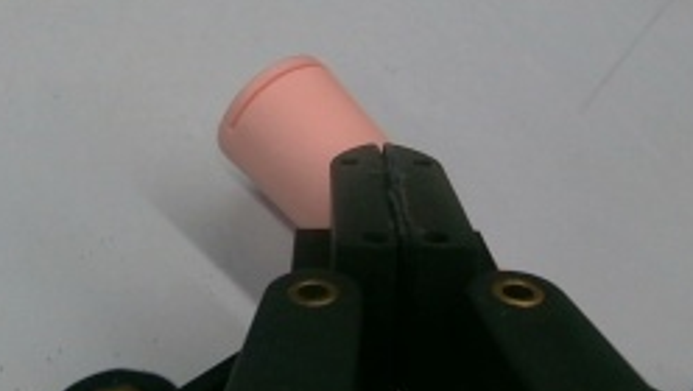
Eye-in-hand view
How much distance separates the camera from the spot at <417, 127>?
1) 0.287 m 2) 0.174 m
2
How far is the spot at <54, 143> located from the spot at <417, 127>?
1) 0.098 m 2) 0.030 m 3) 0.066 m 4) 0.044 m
1
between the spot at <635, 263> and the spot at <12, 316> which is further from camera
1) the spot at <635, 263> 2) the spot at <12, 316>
1
